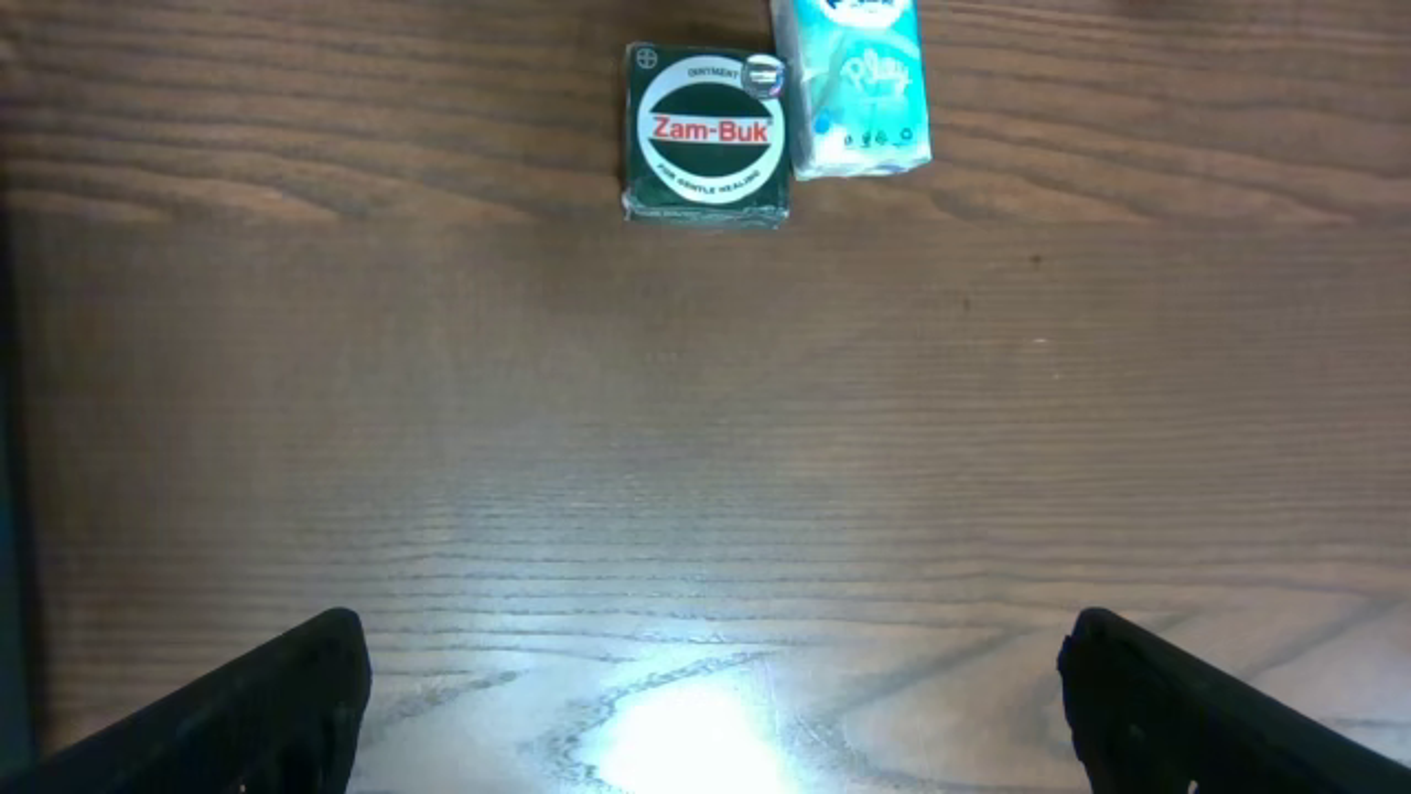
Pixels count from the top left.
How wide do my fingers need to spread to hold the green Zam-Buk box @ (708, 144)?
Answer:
about 6.0 centimeters
